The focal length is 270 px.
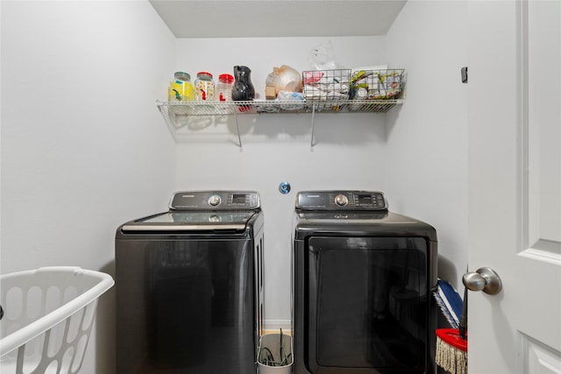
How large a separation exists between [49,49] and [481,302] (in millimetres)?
1675

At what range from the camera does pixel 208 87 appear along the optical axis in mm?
1939

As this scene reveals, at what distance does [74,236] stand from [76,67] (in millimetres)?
729

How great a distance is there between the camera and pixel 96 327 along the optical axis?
132cm

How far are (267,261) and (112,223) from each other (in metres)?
1.15

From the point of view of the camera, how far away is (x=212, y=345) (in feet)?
4.14

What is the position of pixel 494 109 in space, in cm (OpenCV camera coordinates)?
(53, -19, 66)

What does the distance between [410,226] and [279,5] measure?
1610 millimetres

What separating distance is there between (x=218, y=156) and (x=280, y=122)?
1.89 ft

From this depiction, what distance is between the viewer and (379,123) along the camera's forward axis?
215 cm

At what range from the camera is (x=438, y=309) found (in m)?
1.29

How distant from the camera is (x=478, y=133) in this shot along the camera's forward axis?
28.1 inches

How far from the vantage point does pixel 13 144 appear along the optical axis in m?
0.89

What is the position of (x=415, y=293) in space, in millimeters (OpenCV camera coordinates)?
(636, 502, 1250)

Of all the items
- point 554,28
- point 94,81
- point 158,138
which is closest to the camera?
point 554,28

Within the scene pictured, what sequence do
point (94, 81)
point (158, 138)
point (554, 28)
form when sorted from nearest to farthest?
point (554, 28) < point (94, 81) < point (158, 138)

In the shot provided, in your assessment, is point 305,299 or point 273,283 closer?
point 305,299

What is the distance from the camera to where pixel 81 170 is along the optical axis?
3.86 ft

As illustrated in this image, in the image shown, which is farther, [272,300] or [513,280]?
[272,300]

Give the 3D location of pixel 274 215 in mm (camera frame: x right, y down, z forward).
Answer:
(-46, 235, 2160)

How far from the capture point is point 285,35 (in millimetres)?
2131

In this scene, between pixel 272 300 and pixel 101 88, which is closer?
pixel 101 88

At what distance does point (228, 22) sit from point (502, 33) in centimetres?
181
